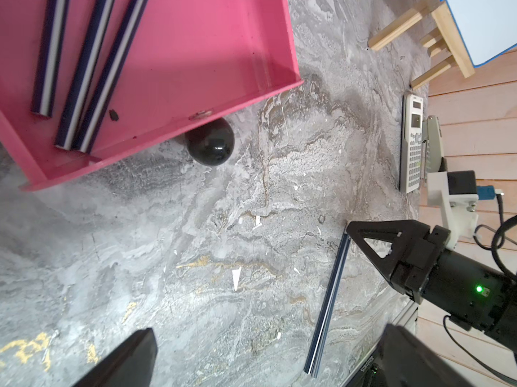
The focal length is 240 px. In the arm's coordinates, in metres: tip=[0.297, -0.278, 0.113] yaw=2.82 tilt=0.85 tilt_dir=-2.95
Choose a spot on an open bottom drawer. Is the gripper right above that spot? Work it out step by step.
Open bottom drawer: at (212, 35)
Going straight down, the gripper lands at: (166, 269)
Gap right in the image ≈ 0.029 m
Gap up in the image ≈ 0.146 m
Image right, in the arm's axes = (cos(yaw), sin(yaw)) = (cos(2.82), sin(2.82)) = (-0.949, 0.316)
Image up, in the arm's axes = (-sin(yaw), cos(yaw)) = (-0.316, -0.949)
Move = gap right × image right + gap up × image up = 0.029 × (-0.949, 0.316) + 0.146 × (-0.316, -0.949) = (-0.074, -0.129) m
Goal = tip + move = (0.297, -0.278) + (-0.074, -0.129) = (0.223, -0.407) m
Distance to move = √((-0.074)² + (-0.129)²) = 0.149 m
Lined up (within 0.02 m)? 0.149 ≥ 0.02, so no
